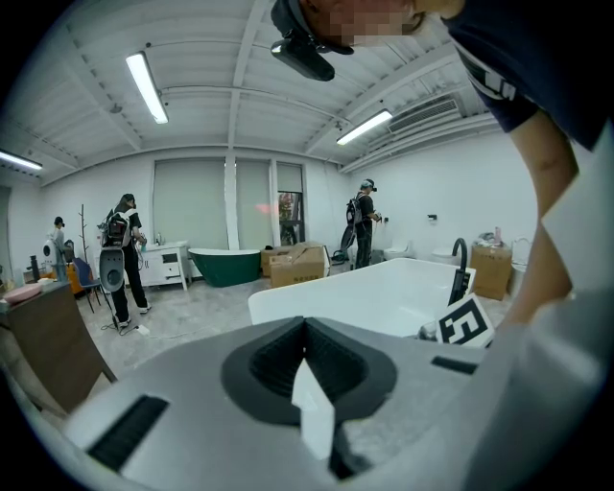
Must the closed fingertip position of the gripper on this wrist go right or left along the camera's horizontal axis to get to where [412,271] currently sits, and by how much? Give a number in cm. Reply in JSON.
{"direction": "right", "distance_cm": 99.5}

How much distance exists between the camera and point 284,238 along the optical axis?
352.6cm

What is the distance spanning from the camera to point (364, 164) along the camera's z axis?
11.456 ft

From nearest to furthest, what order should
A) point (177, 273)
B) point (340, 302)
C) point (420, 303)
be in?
point (340, 302) → point (420, 303) → point (177, 273)

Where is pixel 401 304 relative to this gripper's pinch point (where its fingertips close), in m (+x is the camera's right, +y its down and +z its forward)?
(0.900, 0.515, 1.049)

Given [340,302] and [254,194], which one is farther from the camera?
[254,194]

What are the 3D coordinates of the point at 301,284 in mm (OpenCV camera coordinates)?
(-20, 240, 845)

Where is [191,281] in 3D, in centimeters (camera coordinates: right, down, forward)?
(-223.1, 73.2, 237.4)

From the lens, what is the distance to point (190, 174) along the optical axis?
7.748ft

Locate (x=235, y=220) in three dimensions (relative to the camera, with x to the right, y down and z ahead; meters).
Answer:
(-1.437, -0.504, 2.809)

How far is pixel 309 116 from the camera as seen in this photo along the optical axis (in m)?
2.06

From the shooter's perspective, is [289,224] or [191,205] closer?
[191,205]

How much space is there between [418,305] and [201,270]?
2.91 metres

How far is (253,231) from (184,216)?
4.898 ft

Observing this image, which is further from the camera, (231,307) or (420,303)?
(231,307)

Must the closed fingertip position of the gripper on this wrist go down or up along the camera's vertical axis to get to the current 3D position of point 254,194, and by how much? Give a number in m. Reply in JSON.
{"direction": "up", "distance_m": 1.183}

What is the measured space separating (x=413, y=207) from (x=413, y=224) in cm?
36.8

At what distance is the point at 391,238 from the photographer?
10.187ft

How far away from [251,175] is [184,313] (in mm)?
2924

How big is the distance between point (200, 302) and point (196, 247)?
1.40 metres

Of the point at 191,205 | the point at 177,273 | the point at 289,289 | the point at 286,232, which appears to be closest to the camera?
the point at 289,289

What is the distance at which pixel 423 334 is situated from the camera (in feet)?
0.45

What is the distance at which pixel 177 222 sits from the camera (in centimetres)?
234.0

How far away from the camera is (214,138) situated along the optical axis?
7.257 feet

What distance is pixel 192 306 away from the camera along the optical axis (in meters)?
1.54

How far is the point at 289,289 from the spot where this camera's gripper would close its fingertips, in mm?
715

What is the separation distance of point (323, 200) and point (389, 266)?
2.93m
